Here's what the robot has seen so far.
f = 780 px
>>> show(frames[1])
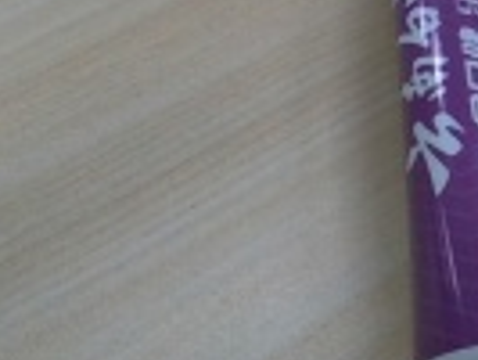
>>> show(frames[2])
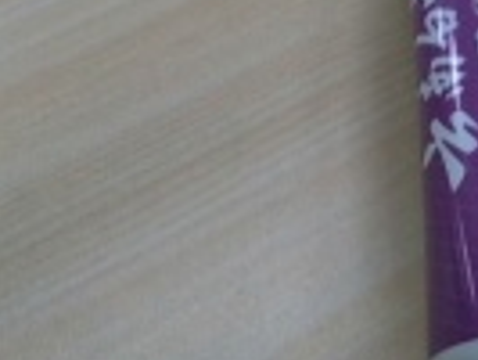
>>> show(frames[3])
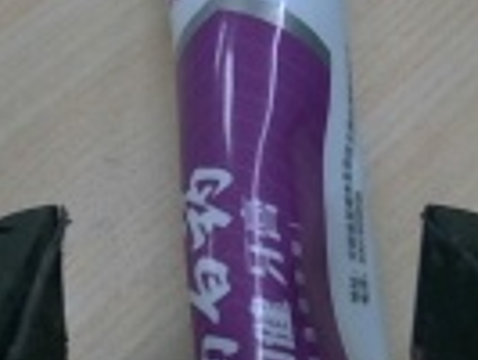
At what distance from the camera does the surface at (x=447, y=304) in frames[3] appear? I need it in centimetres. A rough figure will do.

approx. 9 cm

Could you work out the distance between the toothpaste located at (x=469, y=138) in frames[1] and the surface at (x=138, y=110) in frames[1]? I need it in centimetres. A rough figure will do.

approx. 7 cm

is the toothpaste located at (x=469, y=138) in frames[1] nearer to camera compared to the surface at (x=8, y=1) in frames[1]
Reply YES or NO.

YES

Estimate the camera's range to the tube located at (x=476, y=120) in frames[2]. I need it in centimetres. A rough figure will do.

approx. 14 cm

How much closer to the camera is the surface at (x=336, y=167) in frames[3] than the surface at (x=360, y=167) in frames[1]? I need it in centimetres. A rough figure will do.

2 cm

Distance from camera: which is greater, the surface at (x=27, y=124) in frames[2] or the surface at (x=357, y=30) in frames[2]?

the surface at (x=357, y=30) in frames[2]

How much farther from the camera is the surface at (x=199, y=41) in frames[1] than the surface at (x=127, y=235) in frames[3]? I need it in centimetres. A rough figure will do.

3 cm

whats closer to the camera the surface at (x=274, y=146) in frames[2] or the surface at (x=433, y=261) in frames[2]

the surface at (x=433, y=261) in frames[2]

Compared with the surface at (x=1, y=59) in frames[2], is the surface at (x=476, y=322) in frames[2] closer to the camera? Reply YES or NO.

YES

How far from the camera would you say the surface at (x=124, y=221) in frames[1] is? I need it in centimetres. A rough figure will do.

approx. 15 cm

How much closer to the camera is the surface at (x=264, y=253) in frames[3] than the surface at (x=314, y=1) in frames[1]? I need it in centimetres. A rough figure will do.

7 cm

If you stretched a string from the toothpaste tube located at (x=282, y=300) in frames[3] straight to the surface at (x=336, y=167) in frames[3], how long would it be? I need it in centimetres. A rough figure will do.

approx. 3 cm

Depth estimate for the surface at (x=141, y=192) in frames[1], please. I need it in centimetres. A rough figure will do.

approx. 15 cm

